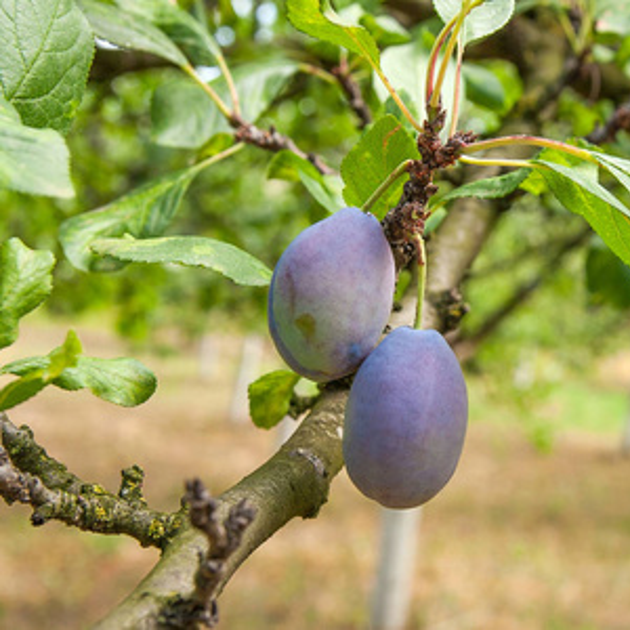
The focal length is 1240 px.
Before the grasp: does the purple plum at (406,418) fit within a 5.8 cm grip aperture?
yes
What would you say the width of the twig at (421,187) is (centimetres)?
0.8 cm wide.
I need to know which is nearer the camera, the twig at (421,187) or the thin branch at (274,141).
The twig, I think.
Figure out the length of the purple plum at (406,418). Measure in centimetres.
I'd put the purple plum at (406,418) at 4.6 cm.
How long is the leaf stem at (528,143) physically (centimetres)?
That's around 3.3 cm.
